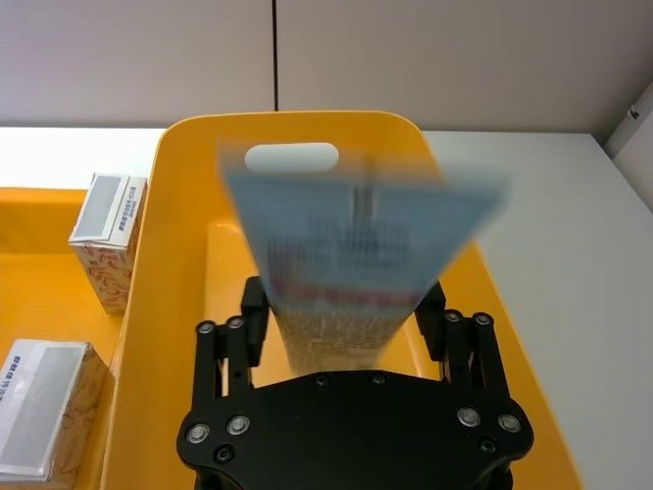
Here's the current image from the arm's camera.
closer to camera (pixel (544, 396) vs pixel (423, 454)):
pixel (423, 454)
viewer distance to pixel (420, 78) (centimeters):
47.1
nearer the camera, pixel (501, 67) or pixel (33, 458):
pixel (33, 458)
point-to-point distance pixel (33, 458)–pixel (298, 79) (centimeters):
41.3
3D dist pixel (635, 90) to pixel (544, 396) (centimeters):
51.4
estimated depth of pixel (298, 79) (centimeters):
45.8
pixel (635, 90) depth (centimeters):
50.2
